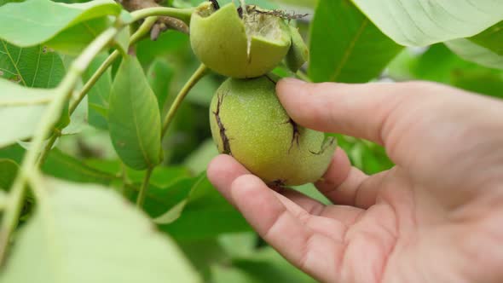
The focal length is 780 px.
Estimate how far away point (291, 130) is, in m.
0.325
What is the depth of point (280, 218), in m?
0.318
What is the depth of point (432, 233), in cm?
29.6
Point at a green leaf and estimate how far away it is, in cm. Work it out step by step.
Position in the image: (134, 118)
Edges: (127, 57), (141, 169)
Apparent span = sqrt((141 - 127)^2 + (169 - 57)^2) = 113 px
Physical span: about 4.5 cm
Depth = focal length * physical span / apparent span = 780 * 4.5 / 113 = 31.1 cm
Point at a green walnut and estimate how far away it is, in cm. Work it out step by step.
Position in the image: (267, 134)
Edges: (215, 94), (320, 176)
Apparent span = sqrt((320 - 215)^2 + (176 - 94)^2) = 133 px
Physical span: about 5.6 cm
Depth = focal length * physical span / apparent span = 780 * 5.6 / 133 = 32.8 cm
